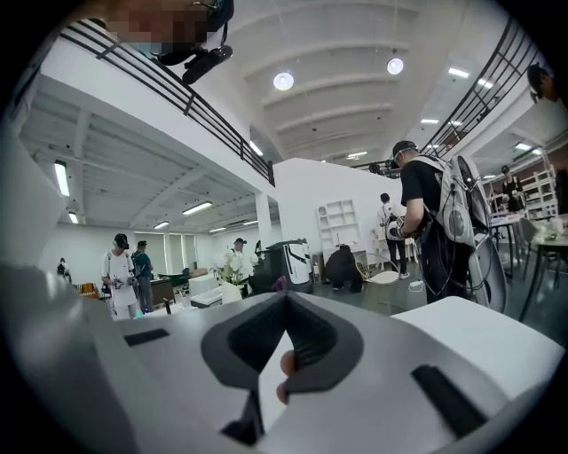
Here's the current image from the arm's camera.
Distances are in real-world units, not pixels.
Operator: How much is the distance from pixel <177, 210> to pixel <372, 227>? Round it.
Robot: Best guess: 6.1 meters.
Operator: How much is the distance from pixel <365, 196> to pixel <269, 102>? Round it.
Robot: Best guess: 5.1 meters.
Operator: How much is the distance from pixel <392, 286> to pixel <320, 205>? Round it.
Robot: Best guess: 2.6 meters.
